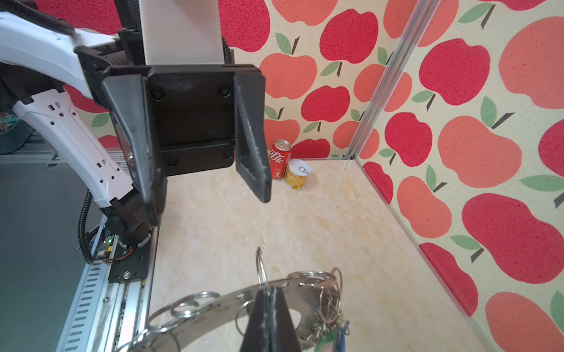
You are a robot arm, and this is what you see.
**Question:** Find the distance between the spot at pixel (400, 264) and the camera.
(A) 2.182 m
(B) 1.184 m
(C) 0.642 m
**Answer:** (C) 0.642 m

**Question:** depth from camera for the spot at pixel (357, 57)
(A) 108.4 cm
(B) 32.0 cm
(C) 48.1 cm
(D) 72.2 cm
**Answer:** (D) 72.2 cm

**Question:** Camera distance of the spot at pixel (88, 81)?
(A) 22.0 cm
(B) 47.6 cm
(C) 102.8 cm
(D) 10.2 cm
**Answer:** (A) 22.0 cm

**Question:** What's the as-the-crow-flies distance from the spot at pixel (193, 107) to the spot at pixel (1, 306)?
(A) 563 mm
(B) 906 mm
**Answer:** (A) 563 mm

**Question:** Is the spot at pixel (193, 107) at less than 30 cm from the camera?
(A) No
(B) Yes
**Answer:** (B) Yes

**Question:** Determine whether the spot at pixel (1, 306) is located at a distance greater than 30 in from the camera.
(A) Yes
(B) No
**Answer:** (B) No

